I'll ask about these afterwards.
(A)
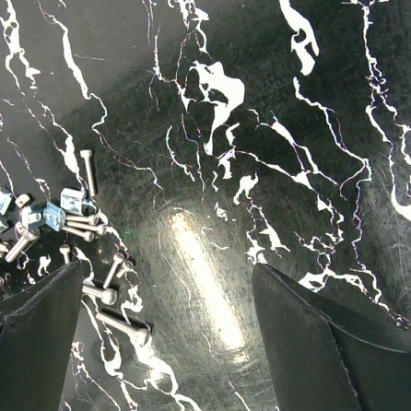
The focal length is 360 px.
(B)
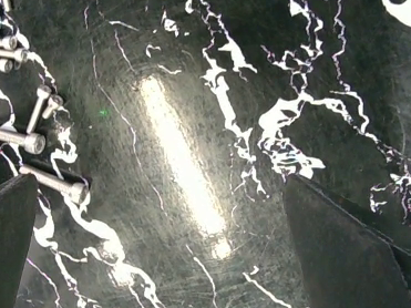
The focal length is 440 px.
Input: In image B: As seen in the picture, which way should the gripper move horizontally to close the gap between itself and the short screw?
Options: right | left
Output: left
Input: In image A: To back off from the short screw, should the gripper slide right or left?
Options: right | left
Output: right
